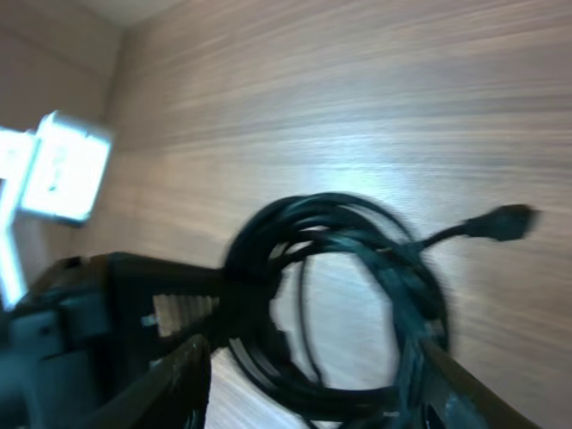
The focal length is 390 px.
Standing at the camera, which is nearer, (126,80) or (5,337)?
(5,337)

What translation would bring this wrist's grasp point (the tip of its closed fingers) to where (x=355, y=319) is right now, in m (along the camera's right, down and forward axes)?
(0.055, 0.057, 0.239)

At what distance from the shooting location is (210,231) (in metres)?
0.50

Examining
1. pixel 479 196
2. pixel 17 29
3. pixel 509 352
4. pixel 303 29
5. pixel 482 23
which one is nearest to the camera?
pixel 509 352

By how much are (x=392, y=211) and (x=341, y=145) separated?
0.09 meters

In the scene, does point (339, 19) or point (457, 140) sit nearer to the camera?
point (457, 140)

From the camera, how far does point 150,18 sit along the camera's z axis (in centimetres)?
77.3

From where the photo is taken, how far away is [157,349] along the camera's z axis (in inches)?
6.74

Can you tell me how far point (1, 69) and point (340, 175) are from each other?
0.69m

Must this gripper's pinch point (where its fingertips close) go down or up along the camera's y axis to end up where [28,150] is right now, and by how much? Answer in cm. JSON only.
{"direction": "up", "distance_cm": 5.9}

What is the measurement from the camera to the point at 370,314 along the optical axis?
32.5 cm

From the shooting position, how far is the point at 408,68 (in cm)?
34.6

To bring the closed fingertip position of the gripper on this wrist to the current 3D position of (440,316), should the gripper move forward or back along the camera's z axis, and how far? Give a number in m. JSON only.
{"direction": "forward", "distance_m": 0.050}

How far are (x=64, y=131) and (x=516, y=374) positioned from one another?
0.29 metres

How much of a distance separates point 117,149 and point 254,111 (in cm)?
39.0

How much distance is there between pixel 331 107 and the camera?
400 mm

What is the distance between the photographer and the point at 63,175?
15.5 centimetres

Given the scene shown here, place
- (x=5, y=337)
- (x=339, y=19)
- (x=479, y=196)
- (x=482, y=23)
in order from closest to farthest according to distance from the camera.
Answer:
(x=5, y=337)
(x=479, y=196)
(x=482, y=23)
(x=339, y=19)

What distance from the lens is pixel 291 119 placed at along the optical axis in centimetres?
43.9

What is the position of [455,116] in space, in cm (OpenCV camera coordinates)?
(13.9, -8.0, 30.5)

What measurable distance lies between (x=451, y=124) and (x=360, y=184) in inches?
3.70

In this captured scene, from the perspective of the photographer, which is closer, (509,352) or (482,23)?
(509,352)

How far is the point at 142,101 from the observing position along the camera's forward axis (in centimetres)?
72.4

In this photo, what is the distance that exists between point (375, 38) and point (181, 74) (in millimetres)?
372

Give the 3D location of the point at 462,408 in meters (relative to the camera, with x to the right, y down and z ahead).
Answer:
(0.029, 0.032, 0.061)

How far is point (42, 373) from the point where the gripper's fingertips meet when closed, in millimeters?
97

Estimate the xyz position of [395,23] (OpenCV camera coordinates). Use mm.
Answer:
(106, -185, 365)
